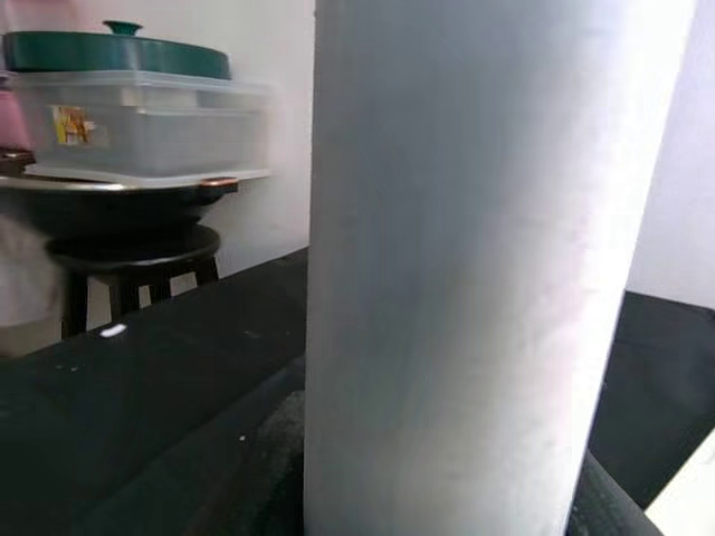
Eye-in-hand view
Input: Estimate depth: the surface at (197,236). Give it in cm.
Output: 80.7cm.
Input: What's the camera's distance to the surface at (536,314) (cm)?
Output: 5.3cm.
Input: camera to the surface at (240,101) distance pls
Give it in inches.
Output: 29.8in.
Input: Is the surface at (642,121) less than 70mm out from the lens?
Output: Yes.
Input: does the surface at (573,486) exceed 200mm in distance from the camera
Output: No.
